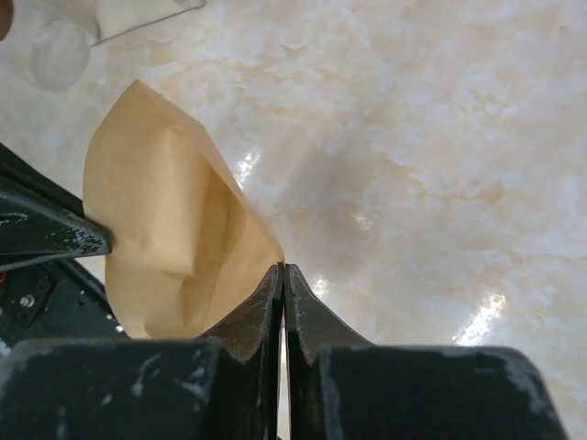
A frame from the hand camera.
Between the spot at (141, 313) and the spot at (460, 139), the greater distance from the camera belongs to the spot at (460, 139).
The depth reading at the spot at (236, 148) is 0.346 m.
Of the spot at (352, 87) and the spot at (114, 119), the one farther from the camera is the spot at (352, 87).
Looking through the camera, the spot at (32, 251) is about 0.163 m away.
